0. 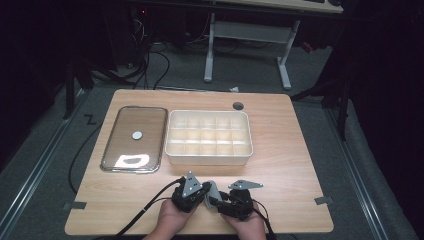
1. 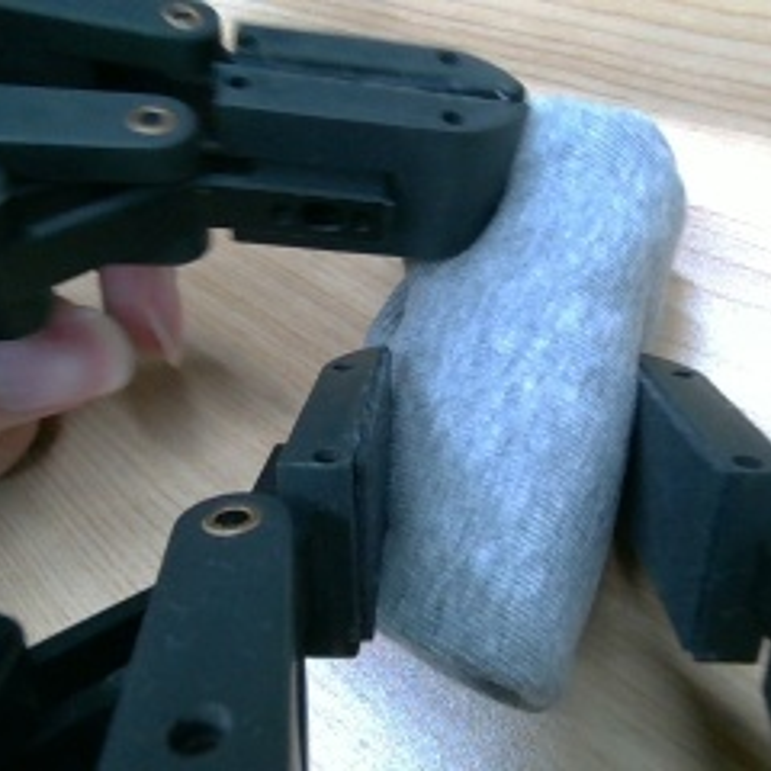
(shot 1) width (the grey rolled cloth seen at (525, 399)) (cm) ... 3.1
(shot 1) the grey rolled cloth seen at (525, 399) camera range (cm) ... 8.2
